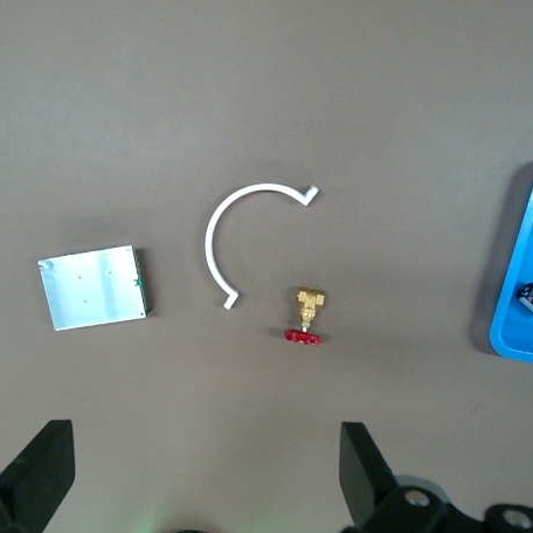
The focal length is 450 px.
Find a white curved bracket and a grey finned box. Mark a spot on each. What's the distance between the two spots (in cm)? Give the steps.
White curved bracket: at (303, 199), depth ≈ 58.3 cm
Grey finned box: at (92, 288), depth ≈ 60.1 cm
Offset across the image ≈ 29.9 cm
Depth offset = 60.1 - 58.3 = 1.8 cm
Total distance = sqrt(offset across the image^2 + depth offset^2) = sqrt(29.9^2 + 1.8^2) = 30.0 cm
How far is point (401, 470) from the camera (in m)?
0.667
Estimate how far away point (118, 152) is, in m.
0.603
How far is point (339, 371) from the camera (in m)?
0.644
